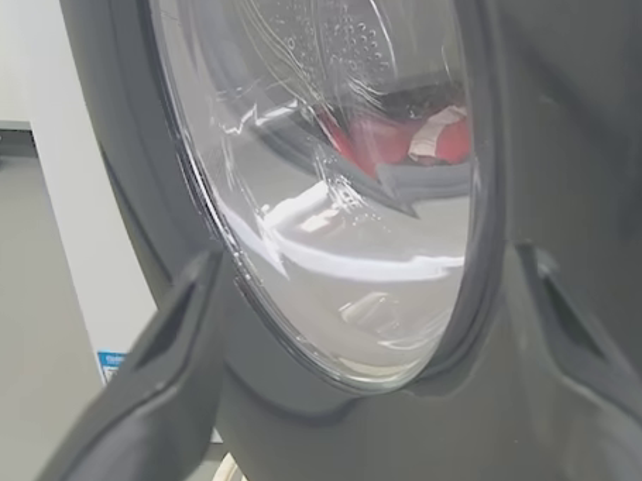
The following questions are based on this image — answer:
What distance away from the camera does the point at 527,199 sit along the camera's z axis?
11.2 cm

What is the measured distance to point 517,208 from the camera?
114 millimetres

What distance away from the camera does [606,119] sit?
0.308 feet

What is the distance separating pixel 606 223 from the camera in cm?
10.1

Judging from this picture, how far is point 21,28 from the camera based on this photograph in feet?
1.46

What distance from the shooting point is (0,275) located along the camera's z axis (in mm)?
918

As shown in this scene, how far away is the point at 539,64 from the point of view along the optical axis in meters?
0.10

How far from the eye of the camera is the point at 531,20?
9.6 centimetres

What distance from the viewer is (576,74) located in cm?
9.4
